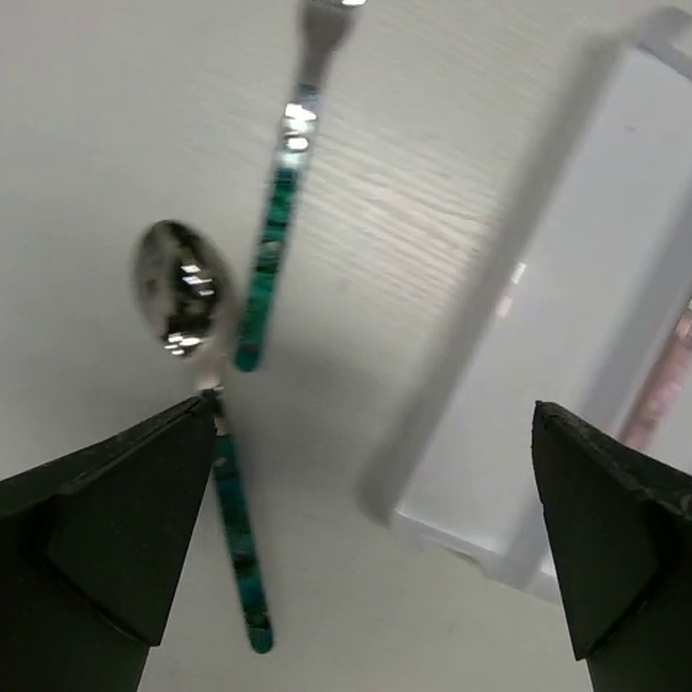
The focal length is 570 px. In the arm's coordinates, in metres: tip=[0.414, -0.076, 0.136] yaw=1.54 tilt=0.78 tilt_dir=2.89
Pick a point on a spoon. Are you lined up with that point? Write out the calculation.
Spoon: pixel (179, 273)
Going straight down, the gripper lands at: (327, 351)
Error right in the image ≈ -0.061 m
Error up in the image ≈ 0.036 m
Image right, in the arm's axes = (cos(yaw), sin(yaw)) = (cos(1.54), sin(1.54)) = (0.031, 1.000)
Image up, in the arm's axes = (-sin(yaw), cos(yaw)) = (-1.000, 0.031)
Move = error right · image right + error up · image up = -0.061 · (0.031, 1.000) + 0.036 · (-1.000, 0.031) = (-0.038, -0.060) m
Goal = tip + move = (0.414, -0.076) + (-0.038, -0.060) = (0.376, -0.136) m
Length of the move = √((-0.038)² + (-0.060)²) = 0.071 m
Lined up (within 0.02 m)? 0.071 ≥ 0.02, so no
